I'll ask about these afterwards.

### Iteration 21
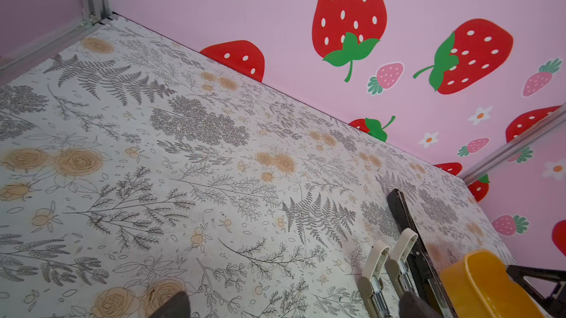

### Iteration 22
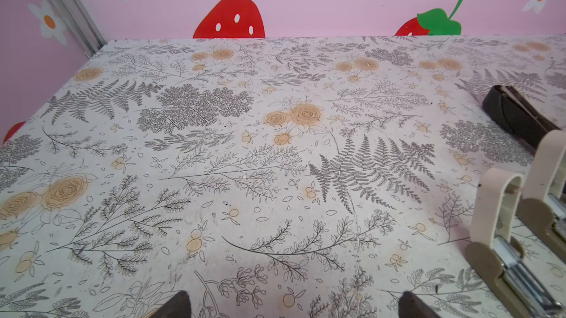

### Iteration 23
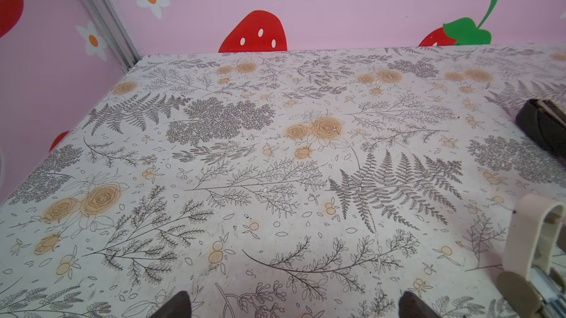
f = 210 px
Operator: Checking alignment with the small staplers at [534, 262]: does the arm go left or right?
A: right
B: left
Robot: A
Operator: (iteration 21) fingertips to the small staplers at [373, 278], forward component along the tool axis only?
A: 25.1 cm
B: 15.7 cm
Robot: B
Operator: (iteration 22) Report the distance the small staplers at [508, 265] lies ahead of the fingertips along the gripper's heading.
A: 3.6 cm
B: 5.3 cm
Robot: B
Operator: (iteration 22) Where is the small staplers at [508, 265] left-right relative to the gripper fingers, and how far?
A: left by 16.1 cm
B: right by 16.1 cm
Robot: B
